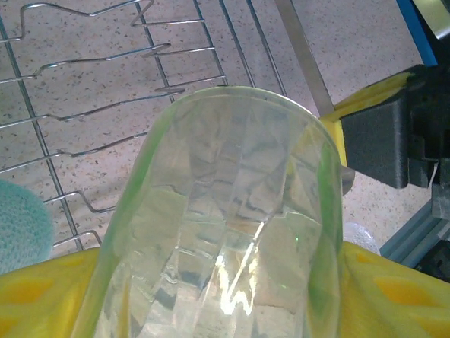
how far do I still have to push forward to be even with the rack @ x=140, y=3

261 mm.

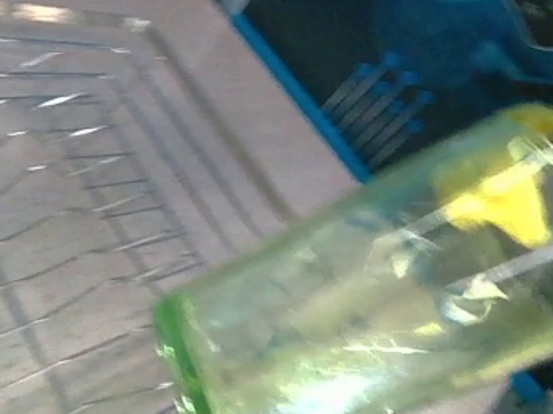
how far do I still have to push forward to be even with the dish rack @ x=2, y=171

350 mm.

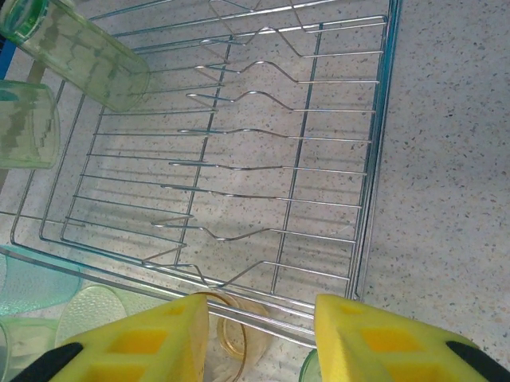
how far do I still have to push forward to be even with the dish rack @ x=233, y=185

249 mm.

